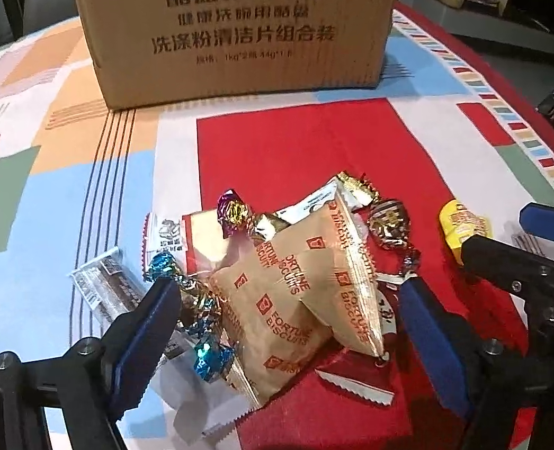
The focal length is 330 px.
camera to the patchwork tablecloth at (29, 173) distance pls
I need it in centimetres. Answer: about 20.1 cm
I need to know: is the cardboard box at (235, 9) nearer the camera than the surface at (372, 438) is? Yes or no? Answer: no
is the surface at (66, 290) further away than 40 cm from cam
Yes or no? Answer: no
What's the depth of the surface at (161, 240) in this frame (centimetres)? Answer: about 16.4 cm
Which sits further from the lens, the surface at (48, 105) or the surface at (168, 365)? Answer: the surface at (48, 105)
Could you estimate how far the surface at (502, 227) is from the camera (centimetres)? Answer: about 17.5 cm
